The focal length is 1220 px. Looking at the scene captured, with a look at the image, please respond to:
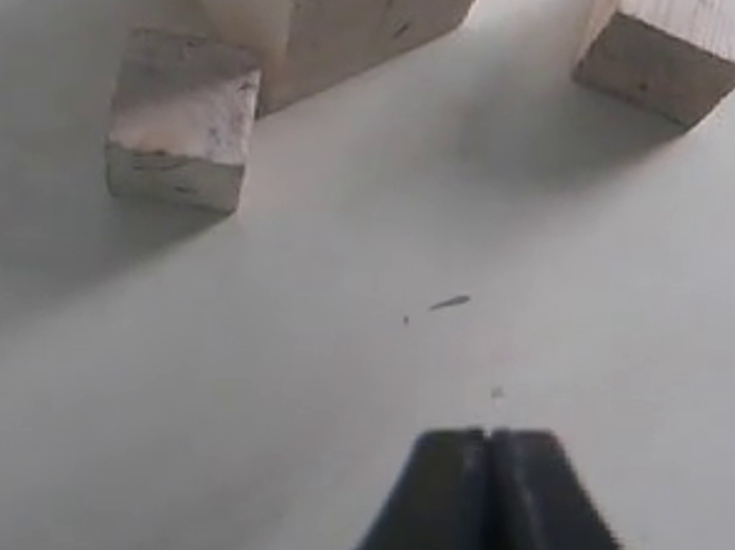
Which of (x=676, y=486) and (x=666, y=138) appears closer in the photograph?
(x=676, y=486)

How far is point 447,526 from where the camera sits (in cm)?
9.6

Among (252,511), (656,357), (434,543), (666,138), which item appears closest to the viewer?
(434,543)

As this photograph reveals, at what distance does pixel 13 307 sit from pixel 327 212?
0.097 metres

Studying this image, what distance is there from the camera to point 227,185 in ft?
1.213

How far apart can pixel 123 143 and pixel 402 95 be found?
0.104 metres

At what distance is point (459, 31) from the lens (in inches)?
16.71

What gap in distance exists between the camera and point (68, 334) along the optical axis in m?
0.373

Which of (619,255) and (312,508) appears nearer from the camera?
(312,508)

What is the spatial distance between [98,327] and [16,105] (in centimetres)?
7.6

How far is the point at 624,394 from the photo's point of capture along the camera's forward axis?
39.3cm

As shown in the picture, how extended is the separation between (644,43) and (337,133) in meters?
0.105

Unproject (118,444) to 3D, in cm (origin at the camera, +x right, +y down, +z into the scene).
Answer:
(-7.1, 4.8, 36.6)

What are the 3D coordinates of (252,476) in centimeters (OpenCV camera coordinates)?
(-3.3, 5.9, 36.8)

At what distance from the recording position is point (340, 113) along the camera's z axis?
40.8cm

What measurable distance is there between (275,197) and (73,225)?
2.41 inches

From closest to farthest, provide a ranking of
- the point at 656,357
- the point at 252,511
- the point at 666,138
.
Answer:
the point at 252,511 → the point at 656,357 → the point at 666,138

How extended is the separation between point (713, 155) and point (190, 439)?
0.204 metres

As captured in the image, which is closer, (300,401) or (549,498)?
(549,498)

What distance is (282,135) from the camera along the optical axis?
0.403 m

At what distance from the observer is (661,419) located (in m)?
0.392

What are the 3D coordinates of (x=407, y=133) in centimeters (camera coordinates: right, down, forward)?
(1.3, -4.8, 41.0)

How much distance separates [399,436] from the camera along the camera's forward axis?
14.89 inches
